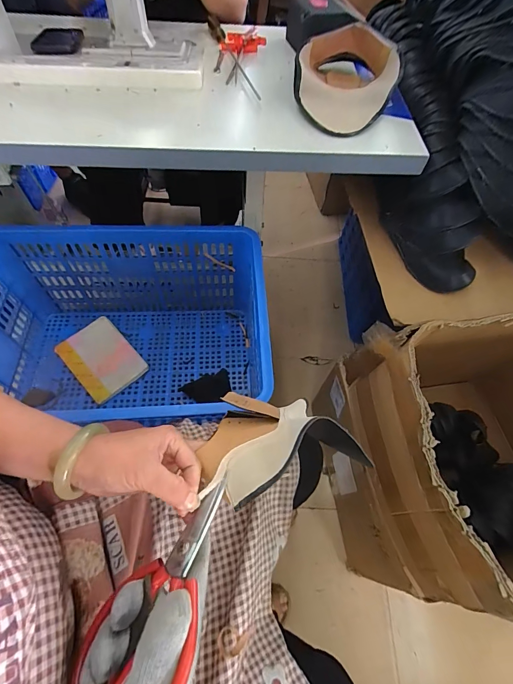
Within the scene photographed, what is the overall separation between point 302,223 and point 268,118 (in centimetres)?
93.6

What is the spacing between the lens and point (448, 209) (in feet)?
1.924

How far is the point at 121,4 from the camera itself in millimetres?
671

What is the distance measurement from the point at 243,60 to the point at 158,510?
88.7cm

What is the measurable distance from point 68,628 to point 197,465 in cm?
15.9

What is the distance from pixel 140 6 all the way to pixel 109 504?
886mm

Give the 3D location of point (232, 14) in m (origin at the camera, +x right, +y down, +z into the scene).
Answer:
(-0.063, -0.867, 0.881)

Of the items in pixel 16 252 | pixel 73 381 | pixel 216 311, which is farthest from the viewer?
pixel 216 311

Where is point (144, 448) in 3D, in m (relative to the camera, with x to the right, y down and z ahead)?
(-0.098, 0.094, 0.293)

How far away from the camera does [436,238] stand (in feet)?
2.031

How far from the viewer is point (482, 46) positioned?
562 mm

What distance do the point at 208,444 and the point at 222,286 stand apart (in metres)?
0.574

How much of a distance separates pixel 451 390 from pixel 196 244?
1005 mm

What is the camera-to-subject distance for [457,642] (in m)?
0.869

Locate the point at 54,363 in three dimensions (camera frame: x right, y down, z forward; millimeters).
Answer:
(-510, 54, 840)

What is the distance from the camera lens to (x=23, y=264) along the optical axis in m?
0.761

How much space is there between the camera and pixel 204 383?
0.825 m

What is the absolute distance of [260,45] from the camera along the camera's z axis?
0.739 metres

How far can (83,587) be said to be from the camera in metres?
0.309

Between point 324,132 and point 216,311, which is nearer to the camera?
point 324,132

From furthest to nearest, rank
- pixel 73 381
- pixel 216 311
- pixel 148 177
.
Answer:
pixel 148 177 → pixel 216 311 → pixel 73 381

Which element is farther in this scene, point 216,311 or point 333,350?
point 333,350
